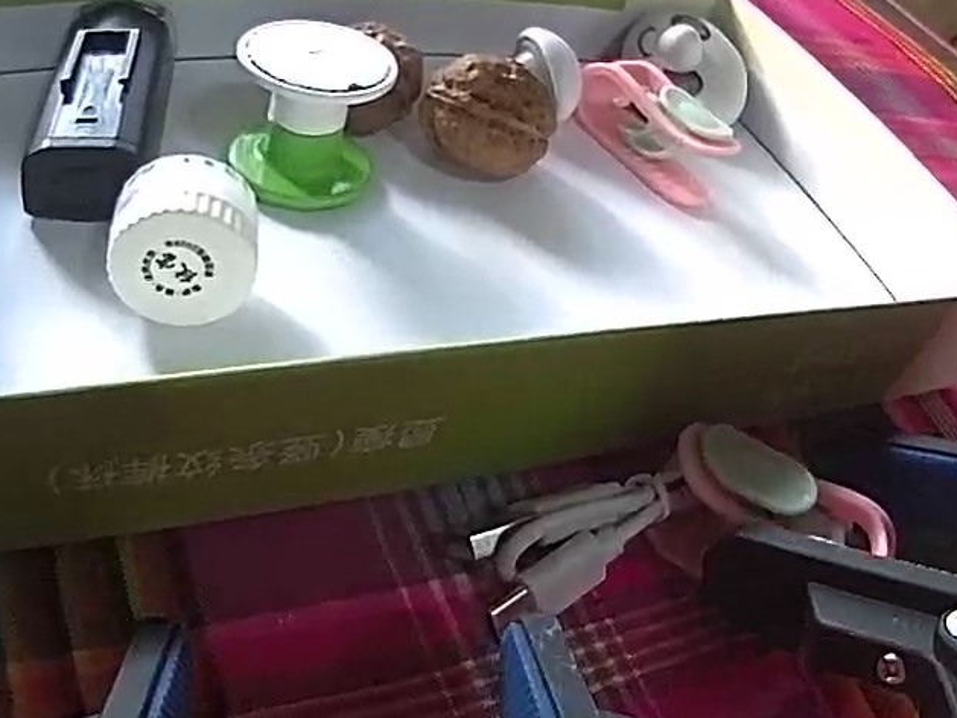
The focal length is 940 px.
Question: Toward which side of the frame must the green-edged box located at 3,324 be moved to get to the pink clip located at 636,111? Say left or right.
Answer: right

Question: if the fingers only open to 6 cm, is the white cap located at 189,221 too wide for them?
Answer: No

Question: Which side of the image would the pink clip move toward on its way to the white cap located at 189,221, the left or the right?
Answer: left

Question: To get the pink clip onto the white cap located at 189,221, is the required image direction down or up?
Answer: down

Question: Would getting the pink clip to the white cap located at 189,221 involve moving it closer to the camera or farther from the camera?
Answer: closer

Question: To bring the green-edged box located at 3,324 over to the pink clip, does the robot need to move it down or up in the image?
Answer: up

